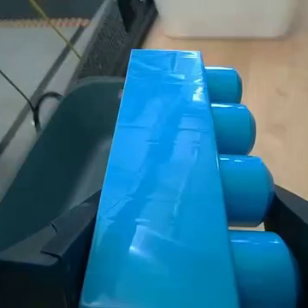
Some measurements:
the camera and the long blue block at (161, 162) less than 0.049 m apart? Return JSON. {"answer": false}
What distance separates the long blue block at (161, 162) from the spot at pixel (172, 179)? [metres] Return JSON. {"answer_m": 0.008}
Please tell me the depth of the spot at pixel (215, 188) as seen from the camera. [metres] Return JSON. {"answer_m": 0.081}
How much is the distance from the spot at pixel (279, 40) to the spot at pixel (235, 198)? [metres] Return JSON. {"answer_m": 0.337}
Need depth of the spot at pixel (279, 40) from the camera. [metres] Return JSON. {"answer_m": 0.352}
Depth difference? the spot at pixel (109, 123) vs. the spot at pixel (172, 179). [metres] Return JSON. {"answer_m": 0.214}
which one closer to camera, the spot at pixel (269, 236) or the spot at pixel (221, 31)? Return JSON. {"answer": "spot at pixel (269, 236)"}
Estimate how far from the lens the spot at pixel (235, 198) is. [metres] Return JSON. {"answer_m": 0.087}
